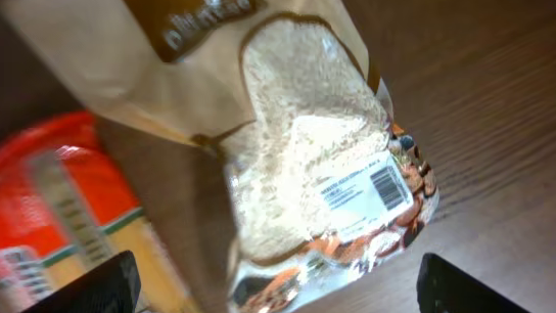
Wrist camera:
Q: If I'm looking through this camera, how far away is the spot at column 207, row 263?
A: 217 mm
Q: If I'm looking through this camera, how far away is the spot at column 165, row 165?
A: 209 mm
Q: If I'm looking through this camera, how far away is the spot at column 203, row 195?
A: 212 mm
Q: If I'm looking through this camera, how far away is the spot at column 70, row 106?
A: 201 mm
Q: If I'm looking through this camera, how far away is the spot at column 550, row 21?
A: 212 mm
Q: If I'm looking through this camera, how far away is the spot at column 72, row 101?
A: 201 mm
